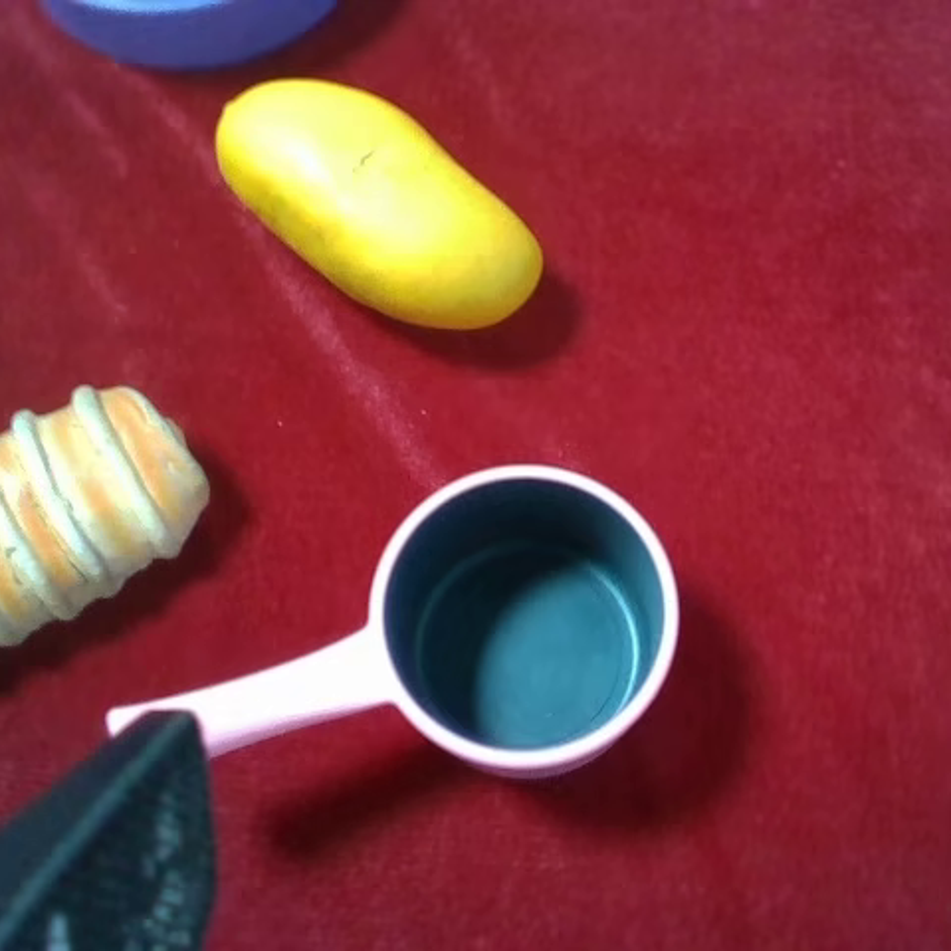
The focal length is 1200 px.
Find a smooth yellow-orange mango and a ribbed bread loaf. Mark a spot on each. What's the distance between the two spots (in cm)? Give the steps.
Smooth yellow-orange mango: at (331, 167), depth ≈ 39.5 cm
Ribbed bread loaf: at (50, 510), depth ≈ 36.8 cm
Difference across the image ≈ 13.6 cm
Depth difference = 39.5 - 36.8 = 2.7 cm
Total distance = √(difference across the image² + depth difference²) = √(13.6² + 2.7²) = 13.9 cm
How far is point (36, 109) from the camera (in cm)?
46.5
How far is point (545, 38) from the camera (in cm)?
48.7
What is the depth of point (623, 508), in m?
0.35
